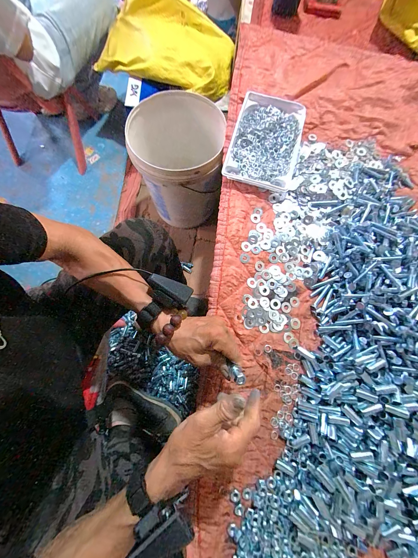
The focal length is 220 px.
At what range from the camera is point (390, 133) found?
0.52 meters

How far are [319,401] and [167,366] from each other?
0.52m

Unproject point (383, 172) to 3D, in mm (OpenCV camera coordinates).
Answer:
(392, -241, 492)

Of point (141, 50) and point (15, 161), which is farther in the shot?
point (15, 161)

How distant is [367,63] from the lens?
548 millimetres

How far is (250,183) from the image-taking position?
0.49 meters

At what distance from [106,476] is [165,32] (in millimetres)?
1202

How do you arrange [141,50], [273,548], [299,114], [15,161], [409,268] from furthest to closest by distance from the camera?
1. [15,161]
2. [141,50]
3. [299,114]
4. [409,268]
5. [273,548]

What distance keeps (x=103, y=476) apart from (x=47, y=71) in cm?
105.3

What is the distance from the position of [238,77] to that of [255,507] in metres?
0.89

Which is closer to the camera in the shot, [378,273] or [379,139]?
[378,273]

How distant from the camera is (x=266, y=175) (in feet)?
1.59

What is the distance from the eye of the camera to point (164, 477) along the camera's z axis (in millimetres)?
255

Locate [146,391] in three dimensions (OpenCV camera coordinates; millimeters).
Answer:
(-213, 382, 746)

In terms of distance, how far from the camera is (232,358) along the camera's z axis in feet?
1.10

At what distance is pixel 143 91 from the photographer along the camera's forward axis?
2.363 ft

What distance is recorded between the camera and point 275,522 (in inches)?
14.03

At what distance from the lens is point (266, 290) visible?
0.45 m

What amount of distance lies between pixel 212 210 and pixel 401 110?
0.58 m

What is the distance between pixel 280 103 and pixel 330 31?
250 mm

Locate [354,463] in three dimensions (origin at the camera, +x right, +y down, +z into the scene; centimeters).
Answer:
(23.7, 30.0, 35.6)

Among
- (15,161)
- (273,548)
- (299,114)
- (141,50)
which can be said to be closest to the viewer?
(273,548)

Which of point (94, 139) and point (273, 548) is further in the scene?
point (94, 139)
